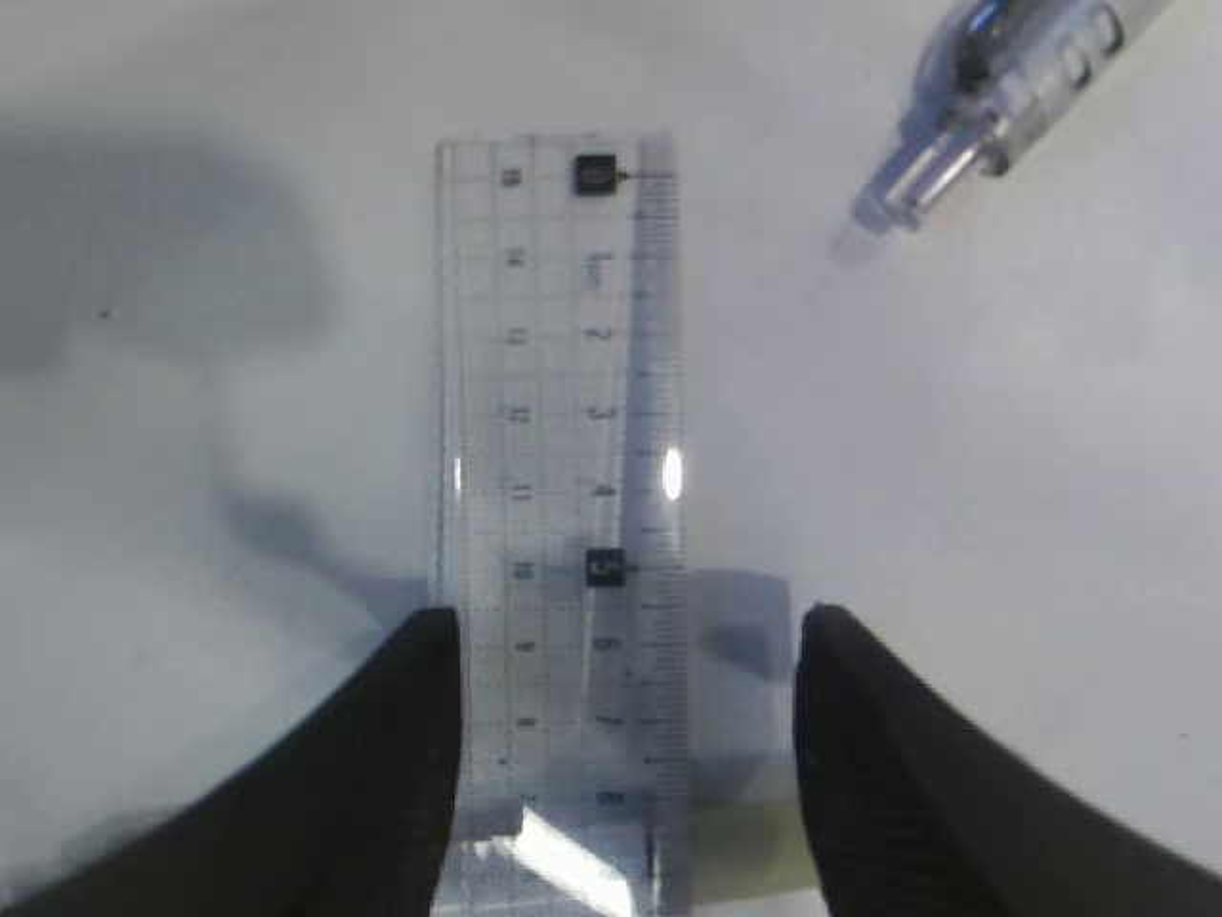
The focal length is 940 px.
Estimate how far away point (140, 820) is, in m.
0.131
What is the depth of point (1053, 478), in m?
0.125
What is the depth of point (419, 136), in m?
0.117
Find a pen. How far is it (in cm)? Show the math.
Position in the image: (1028, 56)
Edge pixels: (955, 37), (1049, 128)
Size in pixels = sqrt((1049 - 955)^2 + (128 - 37)^2) = 131 px
Real size ≈ 1.6 cm
Distance from the camera = focal length * real size / size in pixels = 940 * 1.6 / 131 = 11.5 cm
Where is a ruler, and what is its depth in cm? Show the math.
Position in the image: (562, 574)
Edge pixels: (437, 527), (680, 525)
Size in pixels = sqrt((680 - 437)^2 + (527 - 525)^2) = 243 px
Real size ≈ 3.2 cm
Distance from the camera = focal length * real size / size in pixels = 940 * 3.2 / 243 = 12.4 cm
